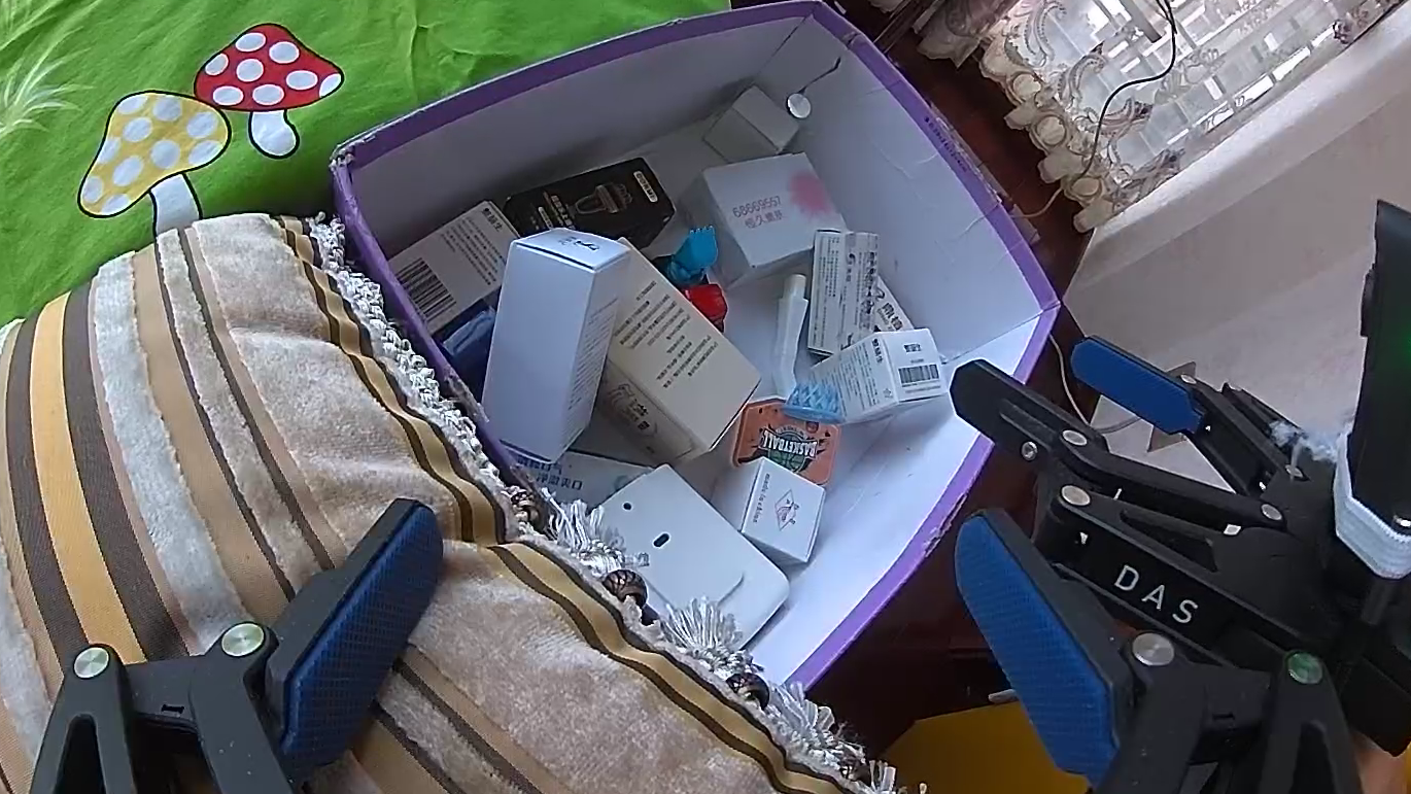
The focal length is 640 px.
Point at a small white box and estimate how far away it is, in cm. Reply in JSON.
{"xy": [772, 508], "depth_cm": 29.0}
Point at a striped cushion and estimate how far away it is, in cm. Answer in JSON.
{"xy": [155, 392], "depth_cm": 8.8}
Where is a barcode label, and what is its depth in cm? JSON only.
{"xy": [424, 285], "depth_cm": 25.4}
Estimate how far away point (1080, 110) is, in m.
1.34
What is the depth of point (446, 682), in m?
0.08
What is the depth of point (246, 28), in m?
0.19
